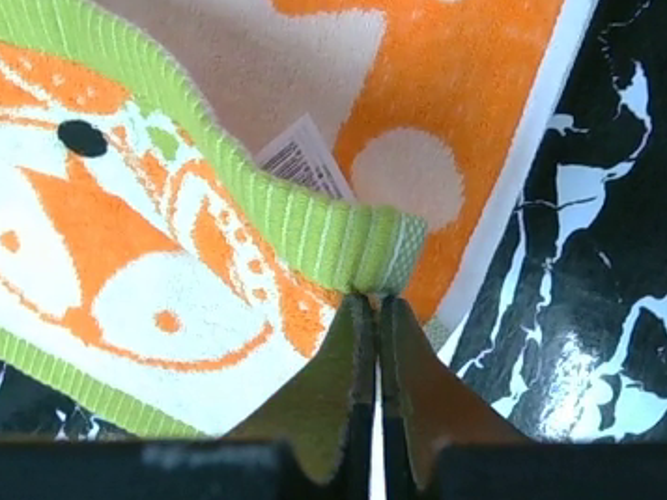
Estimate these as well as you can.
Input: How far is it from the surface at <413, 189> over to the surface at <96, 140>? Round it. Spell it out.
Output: ten centimetres
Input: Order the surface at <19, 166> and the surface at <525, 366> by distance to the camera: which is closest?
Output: the surface at <525, 366>
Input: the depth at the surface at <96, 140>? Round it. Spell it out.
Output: twenty-two centimetres
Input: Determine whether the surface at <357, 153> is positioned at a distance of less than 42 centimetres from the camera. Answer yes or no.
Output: yes
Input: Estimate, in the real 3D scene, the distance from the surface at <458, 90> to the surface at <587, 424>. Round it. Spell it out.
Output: ten centimetres
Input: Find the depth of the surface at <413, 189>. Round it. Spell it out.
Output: nineteen centimetres
